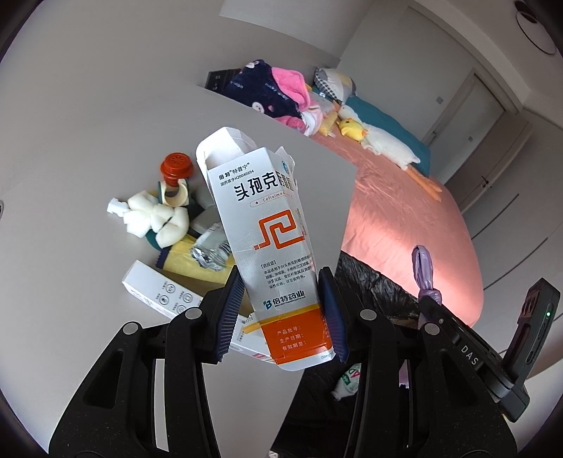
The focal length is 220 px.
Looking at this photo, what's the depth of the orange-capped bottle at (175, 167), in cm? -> It's about 23 centimeters away.
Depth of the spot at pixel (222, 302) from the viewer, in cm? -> The spot at pixel (222, 302) sits about 8 centimeters away.
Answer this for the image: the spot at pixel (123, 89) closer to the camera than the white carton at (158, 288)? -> nope
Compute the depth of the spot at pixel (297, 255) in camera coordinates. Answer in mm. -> It's 107 millimeters away.
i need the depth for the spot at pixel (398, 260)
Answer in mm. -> About 955 millimeters from the camera.
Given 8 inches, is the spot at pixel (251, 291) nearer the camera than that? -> yep
